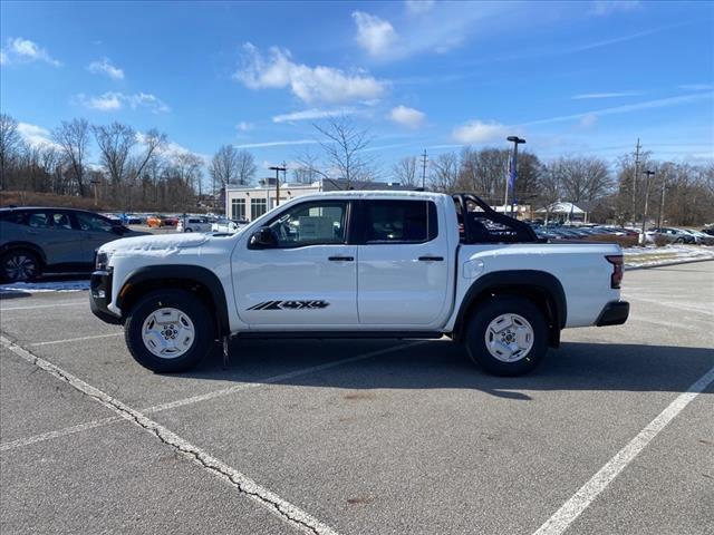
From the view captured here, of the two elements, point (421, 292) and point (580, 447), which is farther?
point (421, 292)

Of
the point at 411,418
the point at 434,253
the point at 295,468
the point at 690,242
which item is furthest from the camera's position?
the point at 690,242

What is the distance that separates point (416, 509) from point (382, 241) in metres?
2.89

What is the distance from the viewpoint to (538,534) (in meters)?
2.75

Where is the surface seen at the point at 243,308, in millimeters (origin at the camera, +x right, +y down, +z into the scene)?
(-1121, 403, 5289)

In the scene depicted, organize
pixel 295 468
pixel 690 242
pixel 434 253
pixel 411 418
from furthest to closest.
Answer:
1. pixel 690 242
2. pixel 434 253
3. pixel 411 418
4. pixel 295 468

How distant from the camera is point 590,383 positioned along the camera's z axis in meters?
5.31

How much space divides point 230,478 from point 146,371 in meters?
2.55

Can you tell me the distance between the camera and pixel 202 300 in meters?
5.44

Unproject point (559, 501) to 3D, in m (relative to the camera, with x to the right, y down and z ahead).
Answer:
(1.17, 1.35, 3.08)

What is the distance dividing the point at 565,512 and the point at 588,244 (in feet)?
10.8

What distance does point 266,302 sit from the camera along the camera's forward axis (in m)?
5.28

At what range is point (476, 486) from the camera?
3229 millimetres

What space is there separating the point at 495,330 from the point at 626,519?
2615 mm

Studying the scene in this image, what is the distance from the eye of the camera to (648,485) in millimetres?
3285

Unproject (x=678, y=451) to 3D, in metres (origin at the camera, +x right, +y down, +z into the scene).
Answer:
(2.27, 1.30, 3.77)

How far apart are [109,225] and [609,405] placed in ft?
36.2

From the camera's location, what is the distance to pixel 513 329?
541cm

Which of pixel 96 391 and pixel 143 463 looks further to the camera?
pixel 96 391

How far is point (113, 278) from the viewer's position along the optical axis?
530cm

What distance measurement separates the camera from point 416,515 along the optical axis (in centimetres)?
291

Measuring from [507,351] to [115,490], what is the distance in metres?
3.74

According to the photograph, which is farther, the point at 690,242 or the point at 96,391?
the point at 690,242
